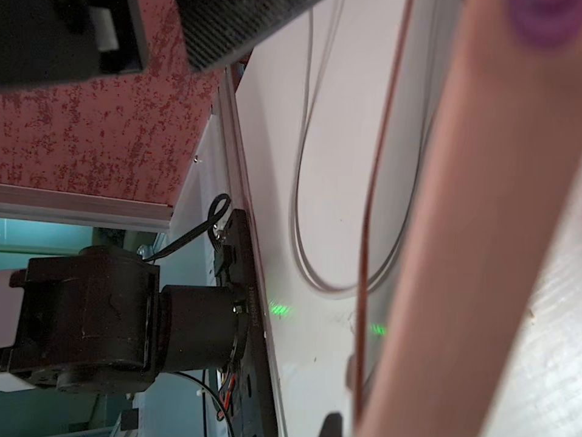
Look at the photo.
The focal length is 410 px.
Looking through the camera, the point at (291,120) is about 33.8cm away.
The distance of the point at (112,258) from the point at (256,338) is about 11.7cm.
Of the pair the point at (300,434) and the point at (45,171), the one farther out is the point at (45,171).
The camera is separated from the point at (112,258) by 30.7cm.
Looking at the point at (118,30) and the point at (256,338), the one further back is the point at (256,338).
